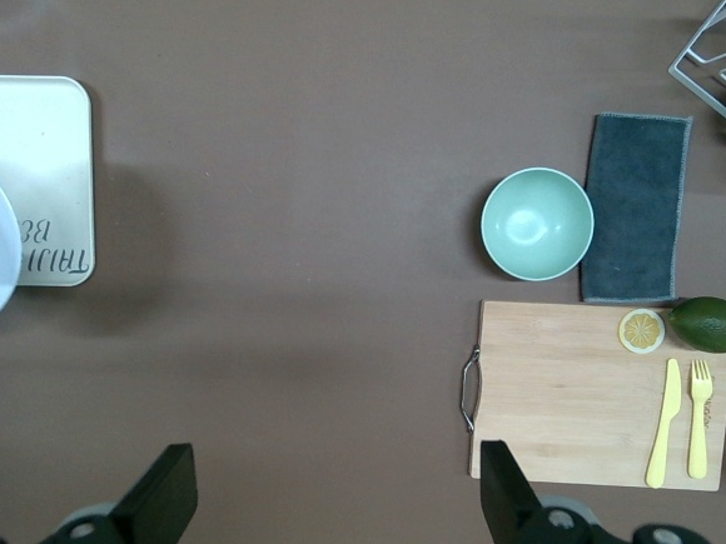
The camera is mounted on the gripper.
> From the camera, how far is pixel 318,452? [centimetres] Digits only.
64.5
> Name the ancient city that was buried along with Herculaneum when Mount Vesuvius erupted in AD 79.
Pompeii was buried along with Herculaneum by the eruption.
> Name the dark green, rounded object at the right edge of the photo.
An avocado or a lime
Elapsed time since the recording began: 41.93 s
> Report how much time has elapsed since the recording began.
41.93 seconds have elapsed since the recording began.
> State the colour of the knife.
Pale yellow
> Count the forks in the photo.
One
